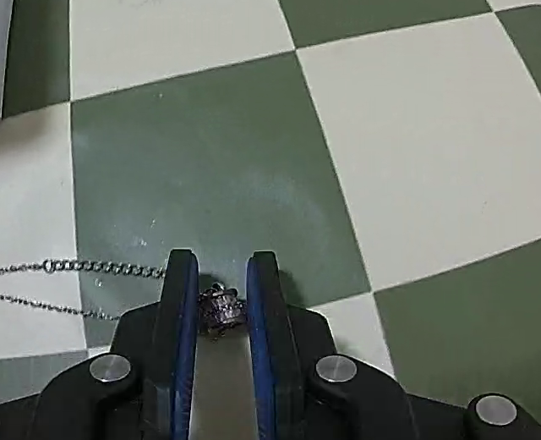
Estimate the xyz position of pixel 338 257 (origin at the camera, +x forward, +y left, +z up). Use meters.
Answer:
(0.140, -0.018, -0.010)

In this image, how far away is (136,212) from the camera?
0.146 meters

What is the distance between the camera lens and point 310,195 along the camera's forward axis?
14.6 centimetres

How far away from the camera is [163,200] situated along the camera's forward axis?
14.7cm

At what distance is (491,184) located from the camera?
0.145m

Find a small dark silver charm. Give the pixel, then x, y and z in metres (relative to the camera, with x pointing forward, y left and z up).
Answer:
[221, 308], at (0.133, 0.012, -0.023)

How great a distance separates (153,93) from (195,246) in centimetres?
5.4

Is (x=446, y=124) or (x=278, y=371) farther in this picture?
(x=446, y=124)

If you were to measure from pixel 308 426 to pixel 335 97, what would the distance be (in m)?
0.109

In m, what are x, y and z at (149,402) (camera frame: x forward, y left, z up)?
(0.074, 0.017, -0.028)

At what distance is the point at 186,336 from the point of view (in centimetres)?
9.3

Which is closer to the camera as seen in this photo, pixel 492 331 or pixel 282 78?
pixel 492 331

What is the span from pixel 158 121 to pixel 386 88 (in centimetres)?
7.2

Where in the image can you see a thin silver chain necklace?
(23, 283)

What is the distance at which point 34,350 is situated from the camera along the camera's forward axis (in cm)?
13.2

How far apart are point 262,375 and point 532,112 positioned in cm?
12.4

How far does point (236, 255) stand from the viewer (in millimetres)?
141

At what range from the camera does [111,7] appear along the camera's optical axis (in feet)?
0.574

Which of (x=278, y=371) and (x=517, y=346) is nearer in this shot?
(x=278, y=371)
